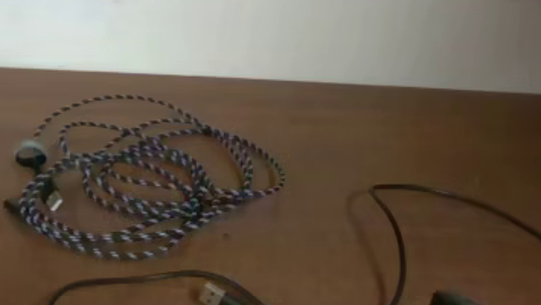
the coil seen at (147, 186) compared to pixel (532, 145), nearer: The coil seen at (147, 186)
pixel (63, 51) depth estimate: 57.9 cm
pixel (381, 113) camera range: 58.6 cm
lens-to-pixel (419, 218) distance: 42.4 cm
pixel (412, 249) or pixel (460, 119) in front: Pixel (412, 249)
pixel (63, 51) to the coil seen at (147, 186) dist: 27.7 cm
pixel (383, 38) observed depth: 62.5 cm
